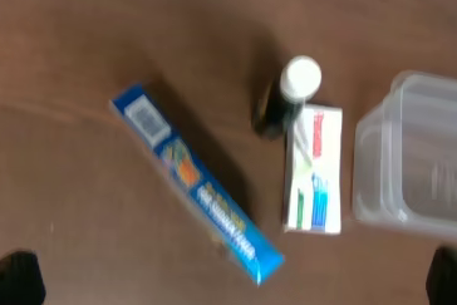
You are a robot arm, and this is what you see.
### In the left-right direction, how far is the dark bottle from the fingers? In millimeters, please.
For the fingers to line up with the dark bottle, the hand should shift 52 millimeters right.

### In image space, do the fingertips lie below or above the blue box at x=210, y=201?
The fingertips appear below the blue box at x=210, y=201 in the frame.

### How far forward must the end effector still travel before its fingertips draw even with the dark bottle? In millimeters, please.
Along the tool axis, the dark bottle sits beyond the tool tip by 231 millimeters.

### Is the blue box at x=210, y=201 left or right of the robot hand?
The blue box is positioned to the gripper's left.

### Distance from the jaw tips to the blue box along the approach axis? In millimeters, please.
Looking down the gripper's axis, the fingertips are behind the blue box by 166 millimeters.

